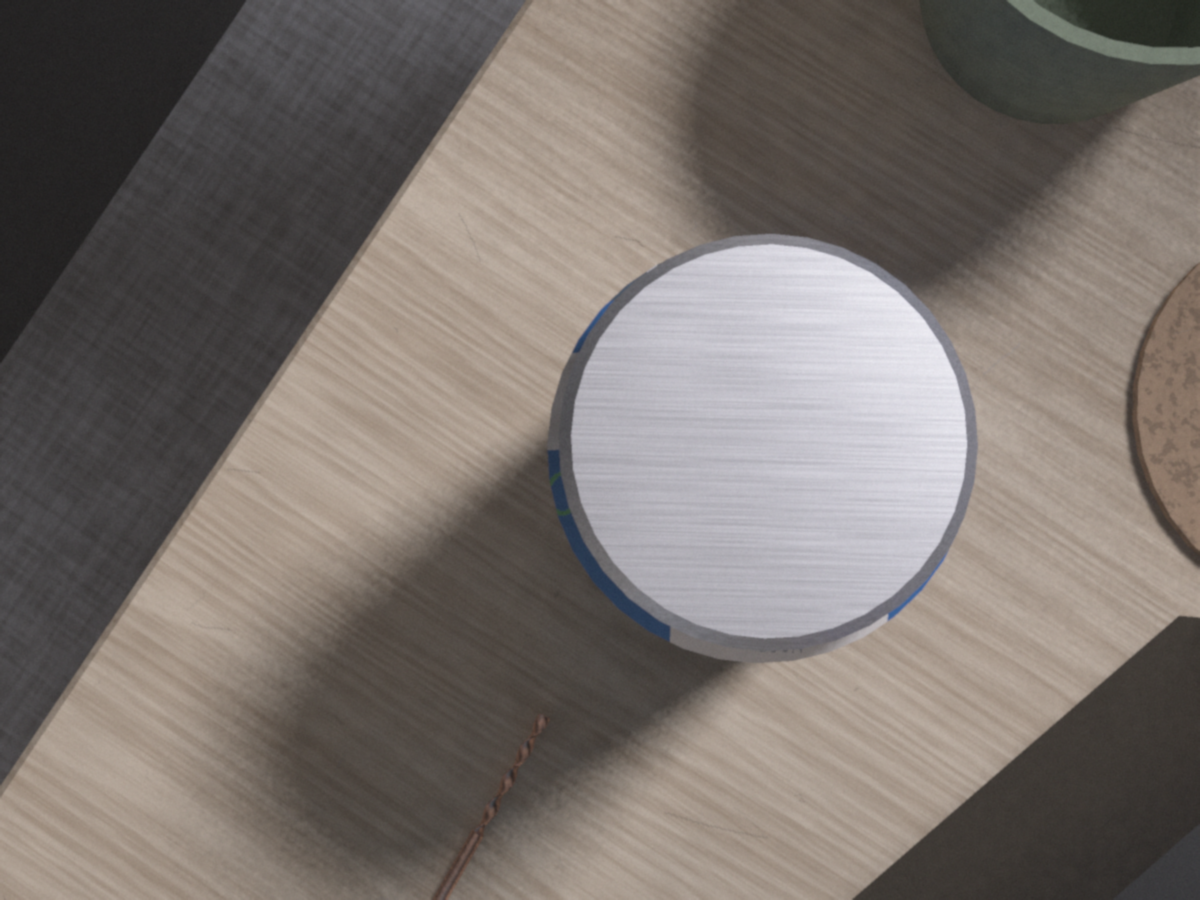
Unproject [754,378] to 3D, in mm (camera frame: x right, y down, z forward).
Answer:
(23, -11, 259)

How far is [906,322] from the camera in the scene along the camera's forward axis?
259mm

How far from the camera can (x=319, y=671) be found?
1.293 feet

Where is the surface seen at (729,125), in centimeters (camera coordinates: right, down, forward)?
(3.0, -7.5, 40.0)

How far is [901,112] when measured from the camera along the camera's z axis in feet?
1.310

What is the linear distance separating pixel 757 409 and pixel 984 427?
14.9cm

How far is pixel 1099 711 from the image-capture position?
370 millimetres

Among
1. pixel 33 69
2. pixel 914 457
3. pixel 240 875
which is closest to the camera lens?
pixel 914 457

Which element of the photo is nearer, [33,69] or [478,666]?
[478,666]

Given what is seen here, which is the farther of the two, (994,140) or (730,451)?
(994,140)

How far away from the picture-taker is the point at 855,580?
10.12 inches

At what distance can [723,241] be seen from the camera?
0.263m

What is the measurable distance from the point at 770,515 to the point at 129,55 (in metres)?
0.932

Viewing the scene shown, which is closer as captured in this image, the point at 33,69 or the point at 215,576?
the point at 215,576

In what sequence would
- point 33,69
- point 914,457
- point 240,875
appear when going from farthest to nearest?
point 33,69
point 240,875
point 914,457

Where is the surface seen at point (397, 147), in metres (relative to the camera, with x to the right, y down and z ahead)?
(-0.140, -0.209, 1.199)

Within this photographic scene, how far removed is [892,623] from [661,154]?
0.119m

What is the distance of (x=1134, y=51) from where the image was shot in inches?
12.06

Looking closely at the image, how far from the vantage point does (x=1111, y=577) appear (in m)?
0.391

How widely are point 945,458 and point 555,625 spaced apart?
0.504 ft

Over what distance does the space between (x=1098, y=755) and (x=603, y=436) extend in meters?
0.142

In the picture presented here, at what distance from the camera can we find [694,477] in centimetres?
25.9

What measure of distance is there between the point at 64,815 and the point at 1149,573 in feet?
0.824
